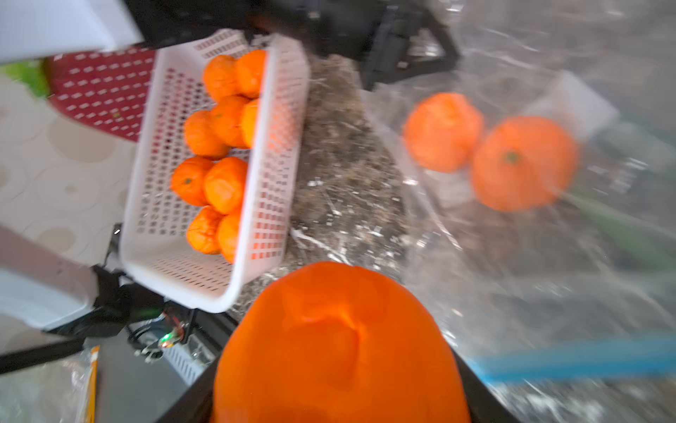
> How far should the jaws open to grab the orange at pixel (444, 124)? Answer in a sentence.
The estimated width of the orange at pixel (444, 124) is 6.4 cm.
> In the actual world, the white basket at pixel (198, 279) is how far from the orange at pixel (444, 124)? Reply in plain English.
Straight-line distance, the white basket at pixel (198, 279) to the orange at pixel (444, 124): 31.5 cm.
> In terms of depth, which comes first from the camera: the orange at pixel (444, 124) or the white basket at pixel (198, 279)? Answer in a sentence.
Of the orange at pixel (444, 124) and the white basket at pixel (198, 279), the shallower in depth is the orange.
